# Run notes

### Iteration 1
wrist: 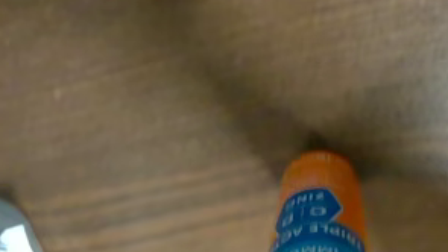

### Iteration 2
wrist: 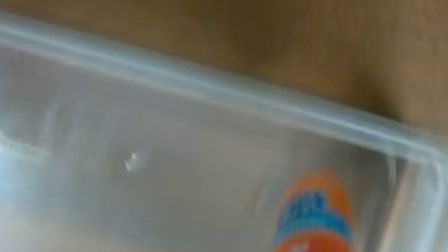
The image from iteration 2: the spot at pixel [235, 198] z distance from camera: 28 cm
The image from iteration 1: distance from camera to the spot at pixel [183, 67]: 18 cm
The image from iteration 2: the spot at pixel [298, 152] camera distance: 27 cm
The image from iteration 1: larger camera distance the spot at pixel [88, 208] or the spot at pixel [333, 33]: the spot at pixel [88, 208]
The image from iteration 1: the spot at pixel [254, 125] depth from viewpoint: 18 cm
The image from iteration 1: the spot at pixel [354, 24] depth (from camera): 16 cm
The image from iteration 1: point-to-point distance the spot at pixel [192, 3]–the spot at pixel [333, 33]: 5 cm
